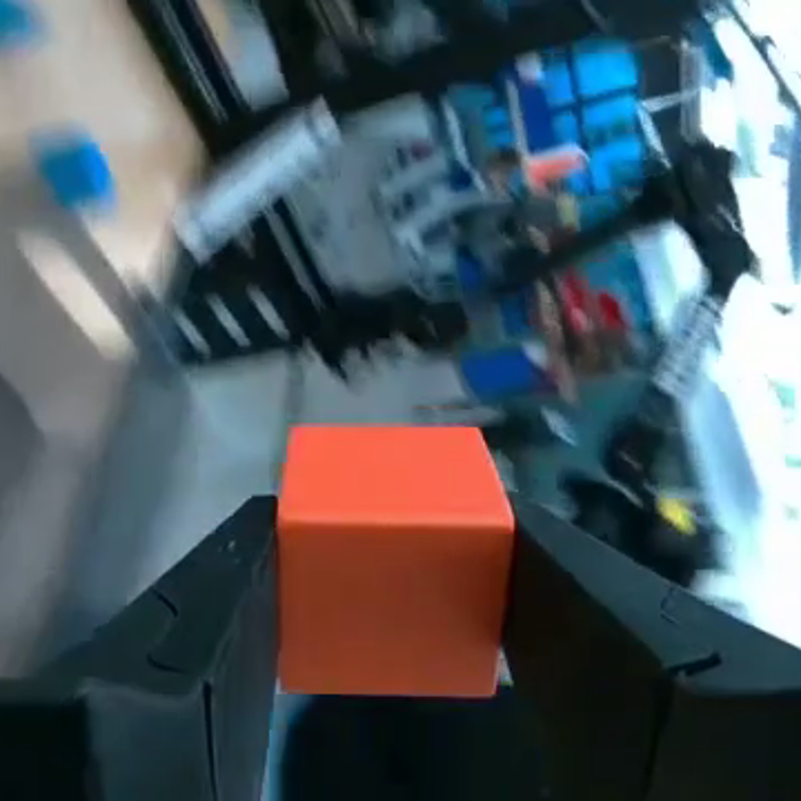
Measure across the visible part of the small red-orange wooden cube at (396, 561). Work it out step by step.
Physical size: about 3.8 cm
Edges: (396, 426), (396, 695)
Size in pixels = 695 - 426 = 269 px
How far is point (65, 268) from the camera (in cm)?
28.4
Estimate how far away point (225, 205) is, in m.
0.53
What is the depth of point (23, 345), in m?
0.34
